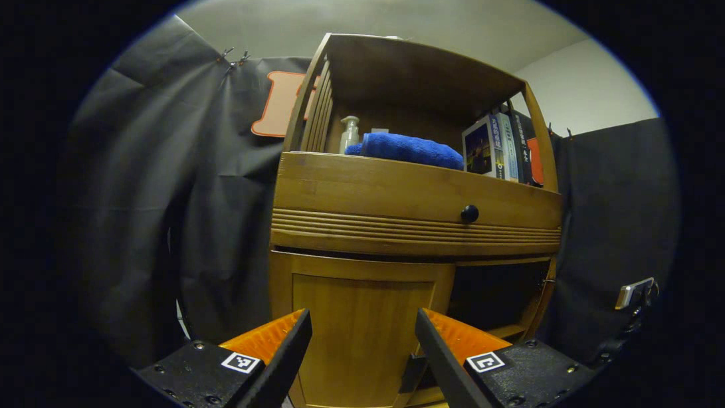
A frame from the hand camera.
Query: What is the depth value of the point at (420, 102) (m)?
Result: 0.629 metres
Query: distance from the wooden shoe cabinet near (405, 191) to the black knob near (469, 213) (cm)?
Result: 9.8 centimetres
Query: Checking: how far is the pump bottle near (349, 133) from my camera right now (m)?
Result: 0.509 metres
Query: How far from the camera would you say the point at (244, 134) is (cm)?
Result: 60.9 centimetres
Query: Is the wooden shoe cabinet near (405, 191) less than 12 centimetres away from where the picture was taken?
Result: nope
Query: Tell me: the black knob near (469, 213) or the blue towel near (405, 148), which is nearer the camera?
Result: the black knob
